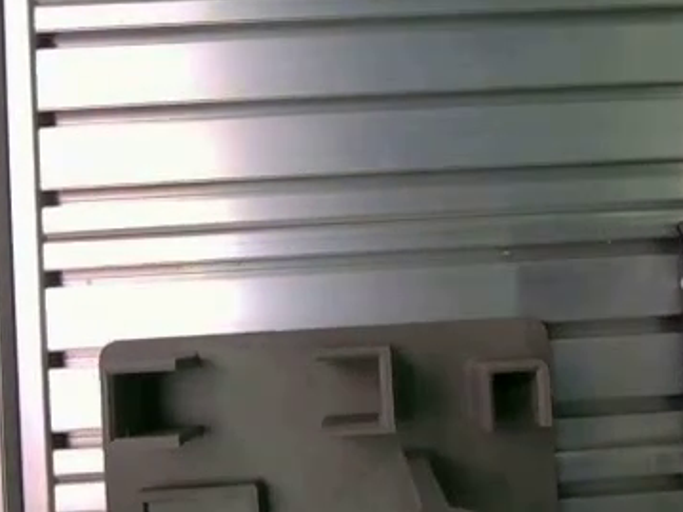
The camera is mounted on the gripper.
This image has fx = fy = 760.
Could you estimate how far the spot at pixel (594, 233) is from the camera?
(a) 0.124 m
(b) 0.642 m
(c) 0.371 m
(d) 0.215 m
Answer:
(c)
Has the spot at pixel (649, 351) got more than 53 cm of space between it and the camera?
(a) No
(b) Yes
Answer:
(a)
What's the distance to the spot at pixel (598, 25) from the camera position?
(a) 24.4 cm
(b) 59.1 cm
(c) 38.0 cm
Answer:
(c)
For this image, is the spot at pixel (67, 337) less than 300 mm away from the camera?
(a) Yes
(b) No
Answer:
(b)
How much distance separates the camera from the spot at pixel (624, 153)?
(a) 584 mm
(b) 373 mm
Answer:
(b)
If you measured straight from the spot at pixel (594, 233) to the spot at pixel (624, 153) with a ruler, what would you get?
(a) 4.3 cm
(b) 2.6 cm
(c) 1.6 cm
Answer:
(a)
